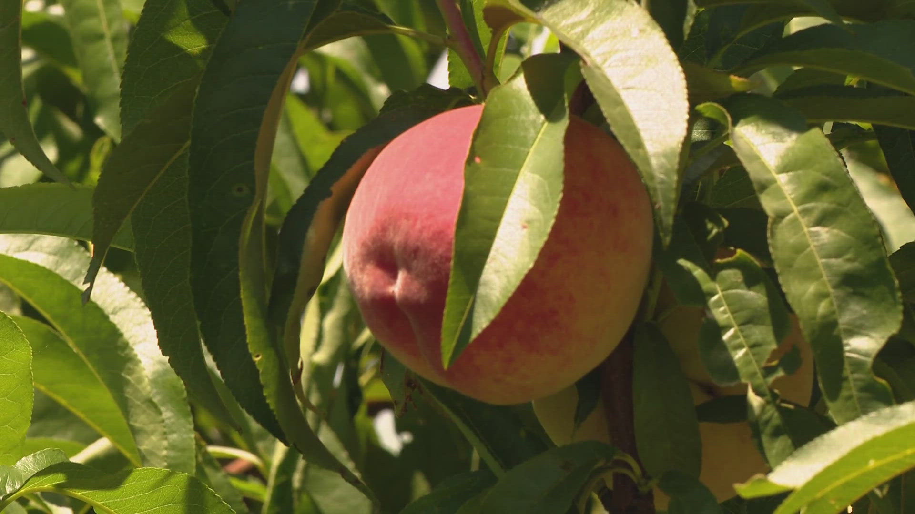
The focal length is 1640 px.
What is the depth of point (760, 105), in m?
0.408
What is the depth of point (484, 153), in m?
0.387
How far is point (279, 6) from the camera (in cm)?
43.7
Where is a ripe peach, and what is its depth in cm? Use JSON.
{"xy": [543, 300], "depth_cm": 40.2}
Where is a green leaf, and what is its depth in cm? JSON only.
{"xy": [821, 249], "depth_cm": 38.6}
